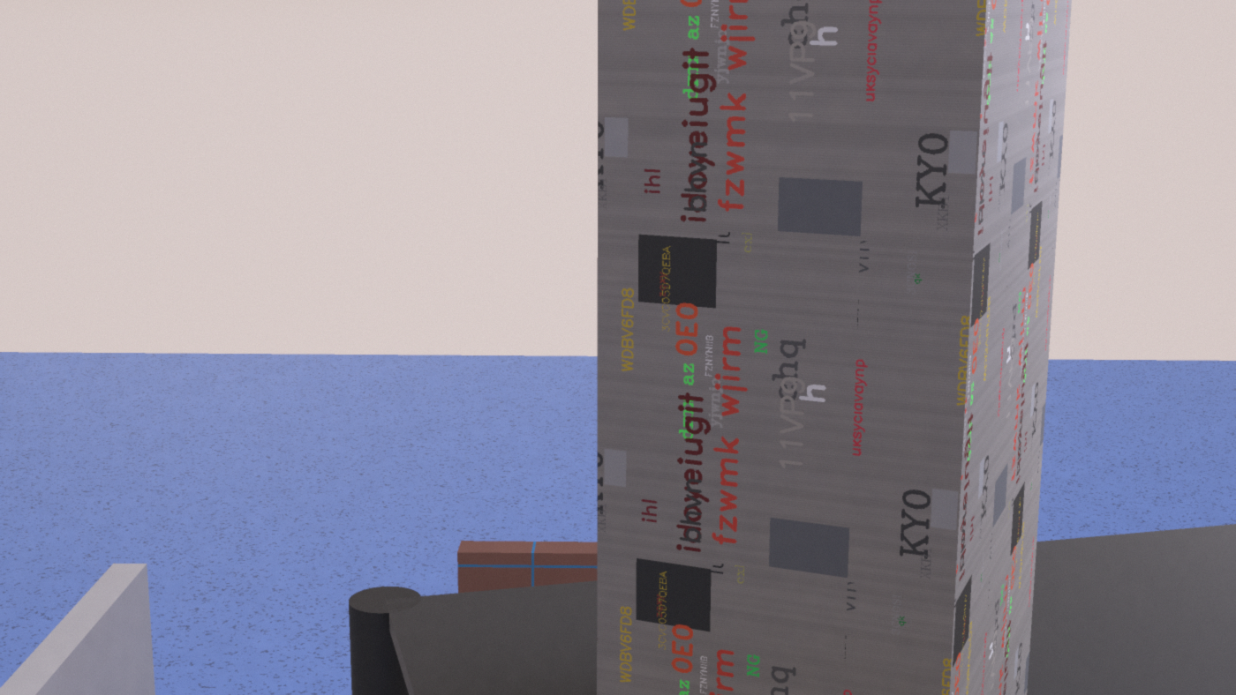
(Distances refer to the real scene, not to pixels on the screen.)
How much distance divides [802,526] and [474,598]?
0.18 m

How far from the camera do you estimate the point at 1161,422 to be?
4103 millimetres

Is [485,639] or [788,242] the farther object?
[485,639]

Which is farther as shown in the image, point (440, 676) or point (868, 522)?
point (440, 676)

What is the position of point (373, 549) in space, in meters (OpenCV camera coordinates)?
(-0.479, 0.396, 3.169)

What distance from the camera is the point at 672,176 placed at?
27.4 cm

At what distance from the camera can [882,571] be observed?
27.4 centimetres

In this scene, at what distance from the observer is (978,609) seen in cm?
29.4

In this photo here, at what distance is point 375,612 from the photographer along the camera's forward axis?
0.43 metres

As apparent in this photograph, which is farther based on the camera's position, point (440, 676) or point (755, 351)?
point (440, 676)

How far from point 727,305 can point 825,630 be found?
0.194 ft

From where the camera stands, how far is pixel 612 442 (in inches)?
11.35

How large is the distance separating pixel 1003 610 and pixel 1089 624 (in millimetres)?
111

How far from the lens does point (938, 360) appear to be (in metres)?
0.26

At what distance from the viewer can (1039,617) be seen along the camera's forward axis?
0.43 metres

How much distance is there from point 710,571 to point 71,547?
3.10m

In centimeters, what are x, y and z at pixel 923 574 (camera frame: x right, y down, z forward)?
(5.1, 3.8, 27.1)

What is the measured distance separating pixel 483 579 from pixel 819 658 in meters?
0.67

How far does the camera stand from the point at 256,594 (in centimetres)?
293.0

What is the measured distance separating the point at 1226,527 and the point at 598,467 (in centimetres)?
28.5

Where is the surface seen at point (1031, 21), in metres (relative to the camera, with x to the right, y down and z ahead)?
(0.074, -0.059, 0.291)
